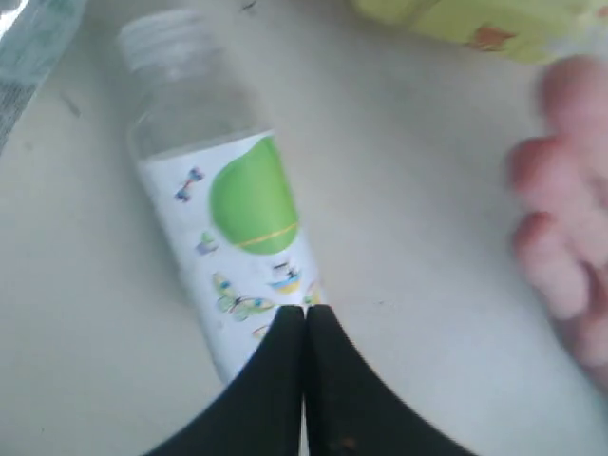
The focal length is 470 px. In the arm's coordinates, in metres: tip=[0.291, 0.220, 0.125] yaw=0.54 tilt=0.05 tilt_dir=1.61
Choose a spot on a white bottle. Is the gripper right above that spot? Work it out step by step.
White bottle: pixel (201, 142)
Going straight down, the gripper lands at: (299, 226)
Offset right in the image ≈ -0.040 m
Offset up in the image ≈ 0.036 m
Image right, in the arm's axes = (cos(yaw), sin(yaw)) = (cos(0.54), sin(0.54)) = (0.858, 0.514)
Image up, in the arm's axes = (-sin(yaw), cos(yaw)) = (-0.514, 0.858)
Move = offset right * image right + offset up * image up = -0.040 * (0.858, 0.514) + 0.036 * (-0.514, 0.858) = (-0.053, 0.010) m
Goal = tip + move = (0.291, 0.220) + (-0.053, 0.010) = (0.238, 0.230) m
Distance to move = sqrt((-0.053)^2 + 0.010^2) = 0.054 m
Lined up (within 0.02 m)? 0.054 >= 0.02, so no
